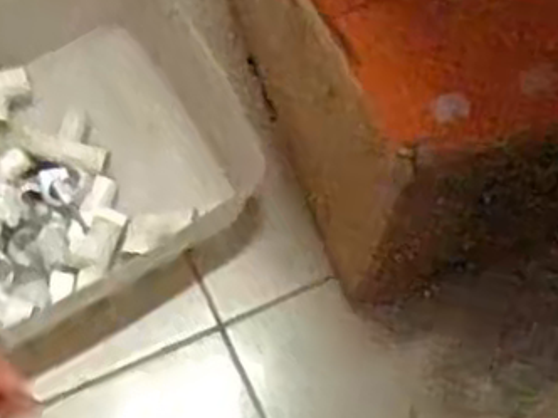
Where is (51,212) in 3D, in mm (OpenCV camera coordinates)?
(-150, 2, 768)

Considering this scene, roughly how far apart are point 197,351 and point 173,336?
0.018 metres

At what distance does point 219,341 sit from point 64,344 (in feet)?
0.330

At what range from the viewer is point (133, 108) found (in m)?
0.814

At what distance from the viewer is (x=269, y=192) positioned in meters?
0.802

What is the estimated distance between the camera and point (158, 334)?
766 millimetres

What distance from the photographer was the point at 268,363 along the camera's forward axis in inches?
29.99

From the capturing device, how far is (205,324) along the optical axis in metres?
0.769

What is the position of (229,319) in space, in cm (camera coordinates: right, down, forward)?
(-3.3, 7.3, 77.3)

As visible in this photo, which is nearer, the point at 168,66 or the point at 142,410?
the point at 142,410

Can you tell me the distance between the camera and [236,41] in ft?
2.677

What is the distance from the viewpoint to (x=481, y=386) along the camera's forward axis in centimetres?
73.2

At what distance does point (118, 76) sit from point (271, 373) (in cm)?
23.3

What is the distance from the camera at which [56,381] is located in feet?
2.448

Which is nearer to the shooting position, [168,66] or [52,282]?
[52,282]

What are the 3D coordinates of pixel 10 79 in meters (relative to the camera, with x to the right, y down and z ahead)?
(-0.183, -0.089, 0.798)

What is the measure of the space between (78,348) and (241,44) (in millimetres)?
236

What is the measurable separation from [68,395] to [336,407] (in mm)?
172

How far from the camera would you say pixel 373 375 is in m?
0.755

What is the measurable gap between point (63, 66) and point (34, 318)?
18.4 cm
